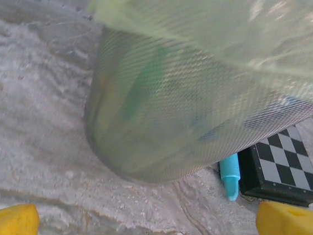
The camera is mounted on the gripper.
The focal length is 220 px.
Work out how far the bin at <184, 111> is from the camera's viewpoint. Reply in plain English.
=> 7.0 inches from the camera.
Calculate the tool-frame translation, excluding approach, that aligns the gripper with the bin at <184, 111>. Reply in plain English.
=> Jog 1.3 inches to the right and 0.4 inches up.
